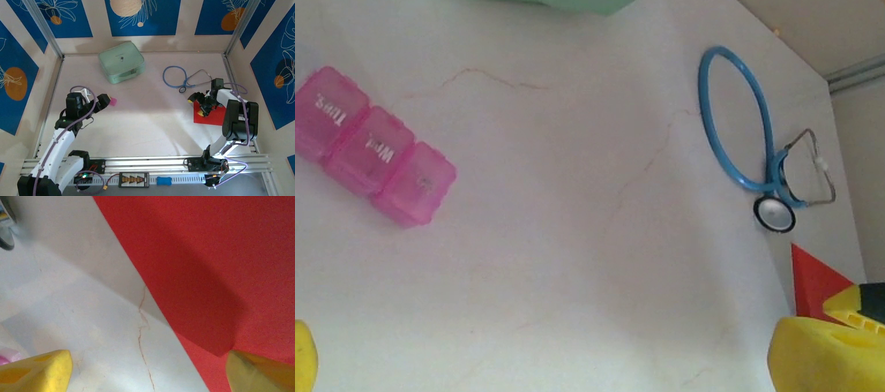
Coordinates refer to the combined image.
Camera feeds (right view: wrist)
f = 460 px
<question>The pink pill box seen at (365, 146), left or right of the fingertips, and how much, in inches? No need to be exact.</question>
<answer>Left: 3 in</answer>
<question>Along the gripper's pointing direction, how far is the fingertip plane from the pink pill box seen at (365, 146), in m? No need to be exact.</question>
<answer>0.13 m</answer>
